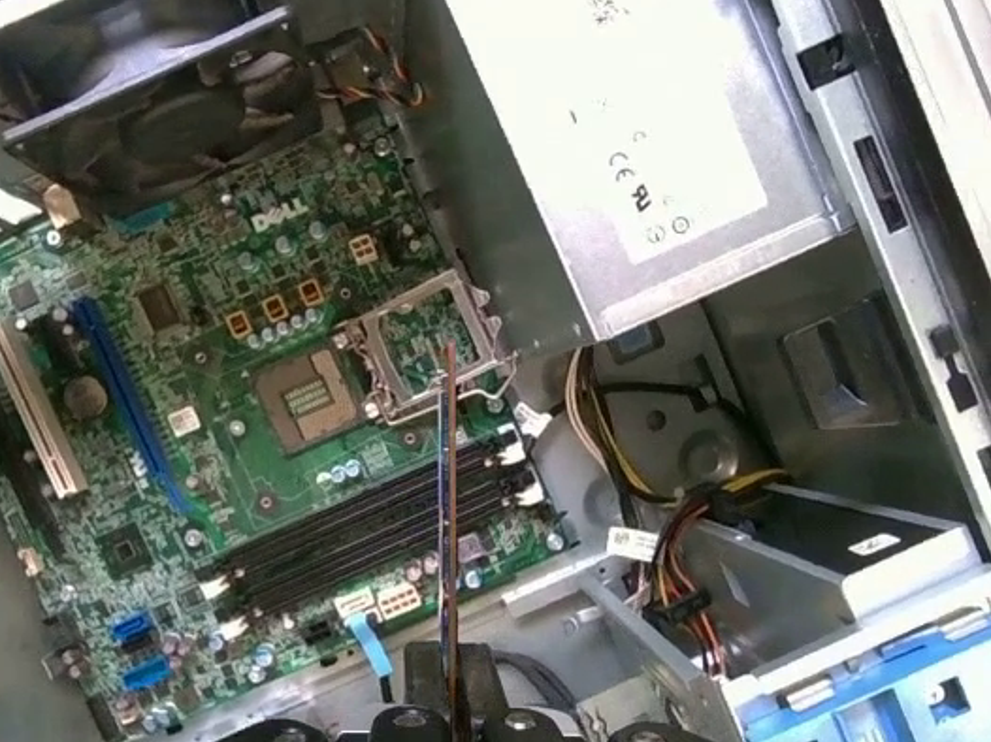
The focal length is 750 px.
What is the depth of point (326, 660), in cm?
36.8
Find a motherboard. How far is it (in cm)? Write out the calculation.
Position in the image: (189, 390)
Edges: (4, 518), (495, 321)
Size in pixels = sqrt((495 - 4)^2 + (518 - 321)^2) = 529 px
True size ≈ 24.9 cm
Distance from the camera = focal length * true size / size in pixels = 750 * 24.9 / 529 = 35.3 cm
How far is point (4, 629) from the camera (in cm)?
32.6
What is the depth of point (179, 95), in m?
0.227
